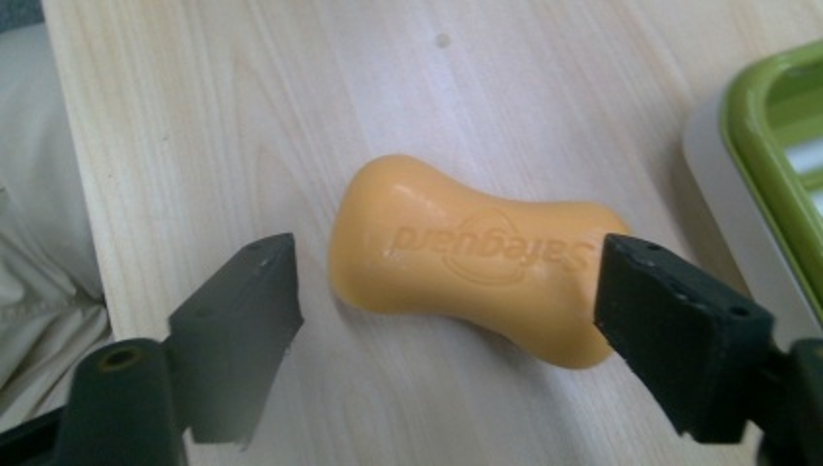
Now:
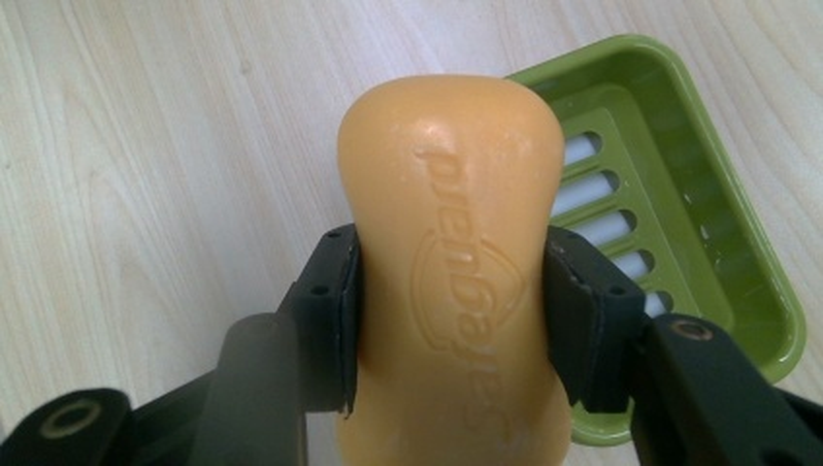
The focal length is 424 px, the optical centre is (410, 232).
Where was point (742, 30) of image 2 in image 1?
out of view
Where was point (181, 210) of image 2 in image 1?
hidden
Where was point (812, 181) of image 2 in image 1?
out of view
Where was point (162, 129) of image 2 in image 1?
[344, 103]
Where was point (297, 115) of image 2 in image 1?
[504, 94]
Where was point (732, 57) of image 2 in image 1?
out of view
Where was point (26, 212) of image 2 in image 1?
[182, 190]
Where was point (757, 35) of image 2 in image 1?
out of view
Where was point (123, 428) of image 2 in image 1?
on the gripper
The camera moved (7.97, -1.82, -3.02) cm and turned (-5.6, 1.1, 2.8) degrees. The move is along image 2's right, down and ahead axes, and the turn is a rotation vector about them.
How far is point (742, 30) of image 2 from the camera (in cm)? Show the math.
In image 1: out of view, so can't triangulate
Estimated depth ≈ 18.5 cm
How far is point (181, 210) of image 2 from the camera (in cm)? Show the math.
In image 1: hidden, so can't triangulate
Estimated depth ≈ 18.3 cm
